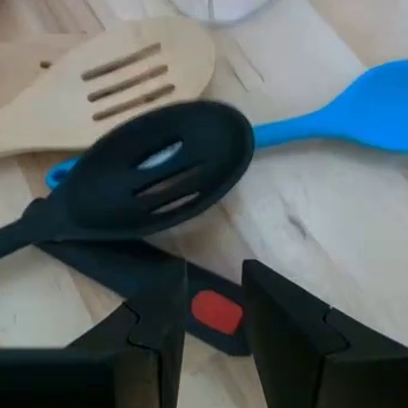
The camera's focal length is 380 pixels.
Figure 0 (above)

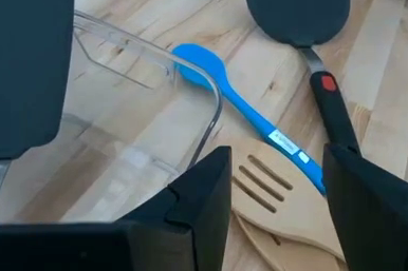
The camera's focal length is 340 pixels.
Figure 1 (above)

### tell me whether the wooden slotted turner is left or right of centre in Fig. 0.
Left.

